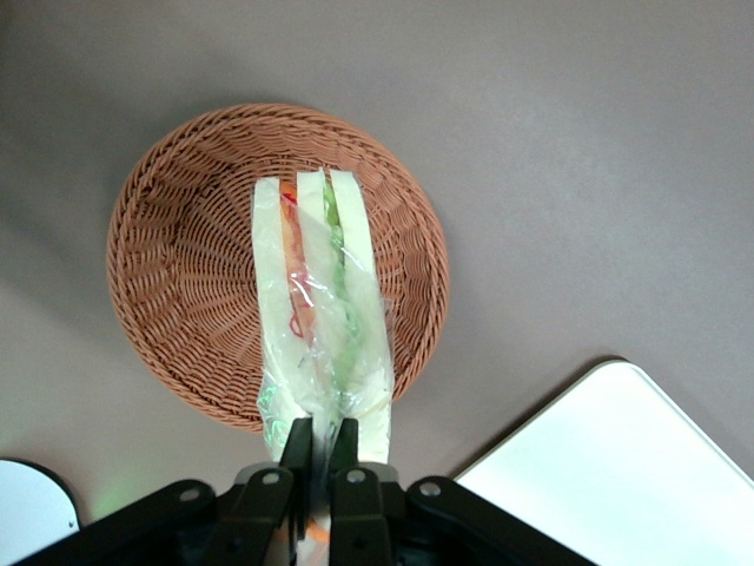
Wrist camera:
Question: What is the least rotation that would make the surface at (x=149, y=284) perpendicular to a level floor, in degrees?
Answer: 27 degrees

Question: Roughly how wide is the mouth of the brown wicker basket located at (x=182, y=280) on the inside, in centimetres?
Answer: 26.8 cm

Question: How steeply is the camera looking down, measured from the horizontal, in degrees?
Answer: 72 degrees

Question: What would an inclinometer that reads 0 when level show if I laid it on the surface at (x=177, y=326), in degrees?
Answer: 62 degrees

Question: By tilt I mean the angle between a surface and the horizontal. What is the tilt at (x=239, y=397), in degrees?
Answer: 61 degrees

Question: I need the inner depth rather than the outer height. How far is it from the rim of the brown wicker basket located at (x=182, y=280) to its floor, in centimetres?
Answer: 4.4 cm

